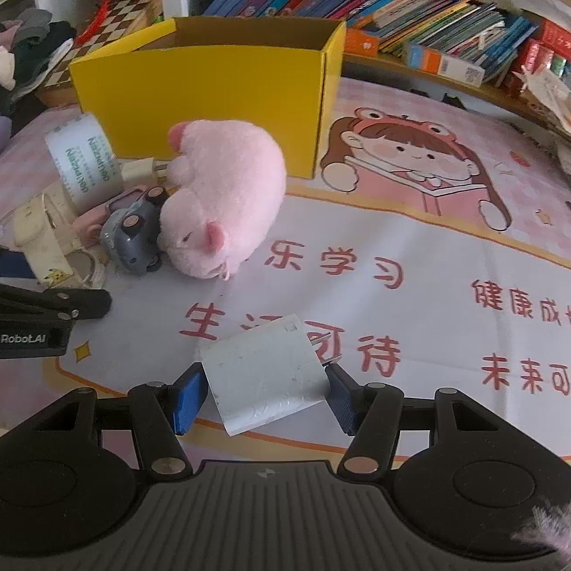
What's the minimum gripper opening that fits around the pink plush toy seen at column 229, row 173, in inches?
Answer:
2.6 in.
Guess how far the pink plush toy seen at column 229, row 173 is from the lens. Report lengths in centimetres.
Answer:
18.0 cm.
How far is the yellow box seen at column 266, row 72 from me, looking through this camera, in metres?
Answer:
0.199 m.
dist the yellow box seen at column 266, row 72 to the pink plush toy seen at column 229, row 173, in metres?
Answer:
0.095 m.
